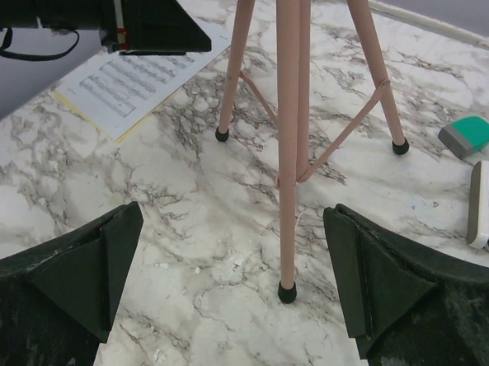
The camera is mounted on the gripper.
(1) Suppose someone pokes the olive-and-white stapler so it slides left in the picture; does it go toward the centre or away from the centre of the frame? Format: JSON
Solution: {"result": "toward the centre"}
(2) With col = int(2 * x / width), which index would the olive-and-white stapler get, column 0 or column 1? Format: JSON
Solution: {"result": "column 1"}
